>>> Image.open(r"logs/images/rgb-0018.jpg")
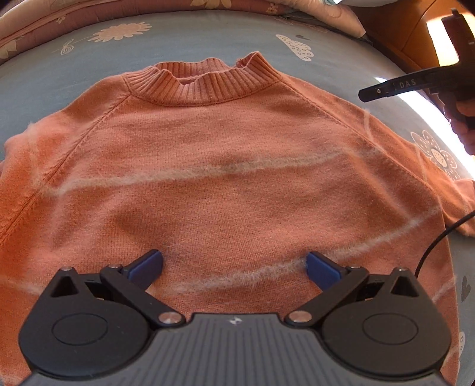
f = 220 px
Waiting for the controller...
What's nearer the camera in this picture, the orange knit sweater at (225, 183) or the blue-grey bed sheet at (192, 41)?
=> the orange knit sweater
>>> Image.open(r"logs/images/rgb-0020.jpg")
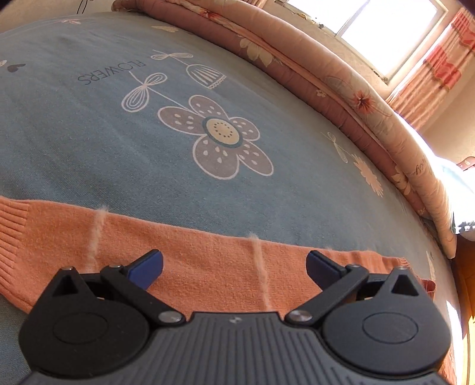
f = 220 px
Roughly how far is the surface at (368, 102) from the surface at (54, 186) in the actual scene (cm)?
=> 78.9 centimetres
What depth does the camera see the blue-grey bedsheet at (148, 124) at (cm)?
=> 24.2 centimetres
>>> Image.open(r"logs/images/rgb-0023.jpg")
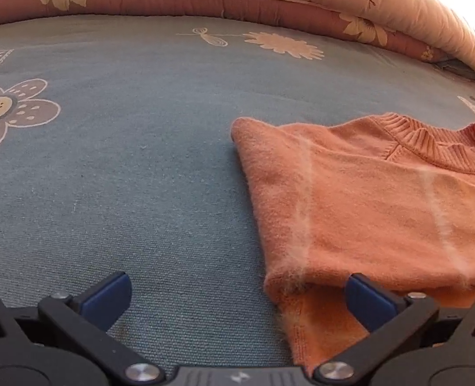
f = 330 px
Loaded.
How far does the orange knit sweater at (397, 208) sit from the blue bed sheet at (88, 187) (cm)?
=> 22.1 centimetres
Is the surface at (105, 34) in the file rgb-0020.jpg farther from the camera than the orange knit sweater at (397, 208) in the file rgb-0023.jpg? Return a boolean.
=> true
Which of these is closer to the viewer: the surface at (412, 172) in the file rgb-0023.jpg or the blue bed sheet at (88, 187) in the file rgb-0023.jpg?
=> the blue bed sheet at (88, 187) in the file rgb-0023.jpg
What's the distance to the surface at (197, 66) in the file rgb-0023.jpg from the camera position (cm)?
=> 40.0 centimetres
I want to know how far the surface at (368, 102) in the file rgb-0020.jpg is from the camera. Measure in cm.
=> 57.2 centimetres
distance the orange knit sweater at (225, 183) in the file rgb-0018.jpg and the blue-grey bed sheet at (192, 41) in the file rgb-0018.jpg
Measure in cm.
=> 31.7 centimetres
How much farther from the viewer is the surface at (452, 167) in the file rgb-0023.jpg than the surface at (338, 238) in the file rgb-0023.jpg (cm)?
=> 11.2 centimetres
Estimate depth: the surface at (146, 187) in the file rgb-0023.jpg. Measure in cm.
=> 21.7 centimetres
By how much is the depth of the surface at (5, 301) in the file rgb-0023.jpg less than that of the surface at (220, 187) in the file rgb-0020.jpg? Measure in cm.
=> 10.4 centimetres
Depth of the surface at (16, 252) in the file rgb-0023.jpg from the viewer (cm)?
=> 15.8 centimetres
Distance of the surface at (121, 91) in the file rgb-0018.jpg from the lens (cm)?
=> 20.3 centimetres
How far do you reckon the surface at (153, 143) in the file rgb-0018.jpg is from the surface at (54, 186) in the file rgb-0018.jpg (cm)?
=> 10.4 centimetres
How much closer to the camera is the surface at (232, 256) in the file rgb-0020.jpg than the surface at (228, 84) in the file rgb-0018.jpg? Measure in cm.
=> 3.9 centimetres
